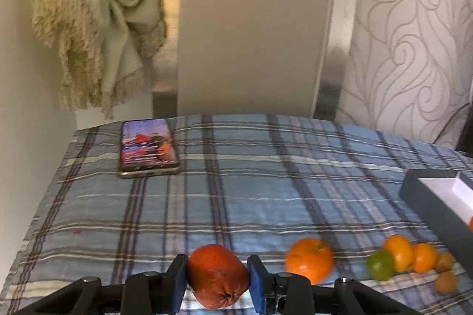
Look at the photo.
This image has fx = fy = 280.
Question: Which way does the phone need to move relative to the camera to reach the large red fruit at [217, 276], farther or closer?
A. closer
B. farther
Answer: A.

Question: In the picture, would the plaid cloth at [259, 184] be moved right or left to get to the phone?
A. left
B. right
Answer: A.

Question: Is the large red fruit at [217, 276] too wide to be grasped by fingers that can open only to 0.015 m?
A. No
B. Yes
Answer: B.

